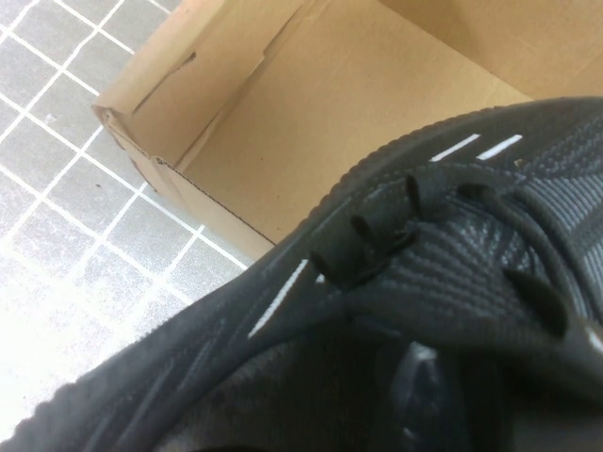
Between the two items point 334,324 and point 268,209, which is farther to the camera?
point 268,209

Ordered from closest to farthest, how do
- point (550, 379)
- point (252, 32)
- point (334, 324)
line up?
point (550, 379), point (334, 324), point (252, 32)

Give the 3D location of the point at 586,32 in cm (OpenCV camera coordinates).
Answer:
(16.5, -11.3, 32.1)

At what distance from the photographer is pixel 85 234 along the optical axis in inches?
14.70

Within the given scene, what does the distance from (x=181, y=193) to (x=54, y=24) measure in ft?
0.66

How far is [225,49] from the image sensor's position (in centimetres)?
32.9

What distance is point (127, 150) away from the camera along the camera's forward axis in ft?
0.93

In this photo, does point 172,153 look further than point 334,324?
Yes

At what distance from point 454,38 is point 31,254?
31.7cm

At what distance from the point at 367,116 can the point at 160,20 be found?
0.538 ft

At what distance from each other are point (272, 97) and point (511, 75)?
163 millimetres

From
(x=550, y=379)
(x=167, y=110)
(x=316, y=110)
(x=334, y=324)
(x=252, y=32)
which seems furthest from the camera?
(x=316, y=110)

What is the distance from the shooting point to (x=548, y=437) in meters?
0.07

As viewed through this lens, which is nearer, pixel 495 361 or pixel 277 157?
pixel 495 361

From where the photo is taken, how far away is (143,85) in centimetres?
26.6

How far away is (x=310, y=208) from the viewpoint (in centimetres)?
37.6

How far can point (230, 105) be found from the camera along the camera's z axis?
38.7 cm

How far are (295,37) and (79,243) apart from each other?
20.4 centimetres

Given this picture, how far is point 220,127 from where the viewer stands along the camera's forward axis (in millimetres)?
385

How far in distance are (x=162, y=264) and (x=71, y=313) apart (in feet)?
0.21

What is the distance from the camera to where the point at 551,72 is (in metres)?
0.36

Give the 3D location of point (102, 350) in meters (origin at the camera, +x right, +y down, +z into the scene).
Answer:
(-0.120, 0.074, 0.359)

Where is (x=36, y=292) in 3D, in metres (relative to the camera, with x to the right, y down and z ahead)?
(-0.164, 0.038, 0.364)
